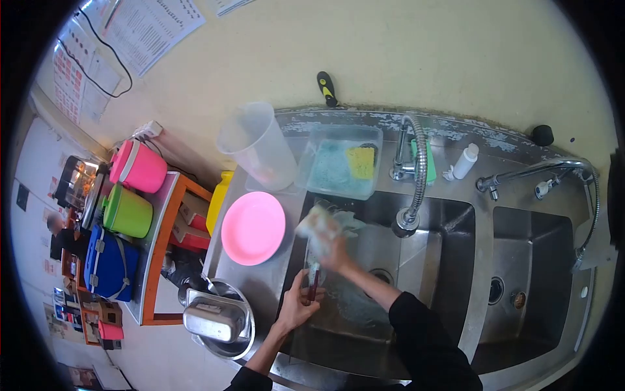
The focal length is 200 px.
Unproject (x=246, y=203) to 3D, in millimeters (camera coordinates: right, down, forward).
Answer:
(-192, 14, 517)

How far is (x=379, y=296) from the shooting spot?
394 millimetres

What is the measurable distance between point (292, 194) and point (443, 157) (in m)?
0.440

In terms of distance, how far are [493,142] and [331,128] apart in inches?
18.67

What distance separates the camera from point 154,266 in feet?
2.180

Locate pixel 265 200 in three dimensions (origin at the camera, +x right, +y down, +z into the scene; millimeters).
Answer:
(-136, 7, 506)

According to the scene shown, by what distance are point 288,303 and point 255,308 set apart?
14.8 centimetres

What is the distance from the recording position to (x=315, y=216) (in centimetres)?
42.7

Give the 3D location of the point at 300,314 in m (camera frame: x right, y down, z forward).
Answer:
(-0.036, 0.233, 0.351)

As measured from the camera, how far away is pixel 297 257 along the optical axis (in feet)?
1.567

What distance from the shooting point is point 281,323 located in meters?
0.334

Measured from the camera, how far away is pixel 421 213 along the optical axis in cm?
72.6

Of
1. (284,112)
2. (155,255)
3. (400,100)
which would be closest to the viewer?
(400,100)

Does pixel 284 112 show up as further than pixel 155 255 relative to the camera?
No

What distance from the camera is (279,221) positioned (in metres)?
0.483

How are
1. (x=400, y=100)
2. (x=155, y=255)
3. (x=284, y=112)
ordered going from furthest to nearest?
(x=155, y=255) > (x=284, y=112) > (x=400, y=100)

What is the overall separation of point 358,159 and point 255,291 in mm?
424

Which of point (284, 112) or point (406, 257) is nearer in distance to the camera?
point (284, 112)

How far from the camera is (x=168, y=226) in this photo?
0.770m

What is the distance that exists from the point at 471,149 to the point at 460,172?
0.091 metres

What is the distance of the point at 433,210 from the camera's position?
2.433 ft

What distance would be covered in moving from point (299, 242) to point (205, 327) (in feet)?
1.040
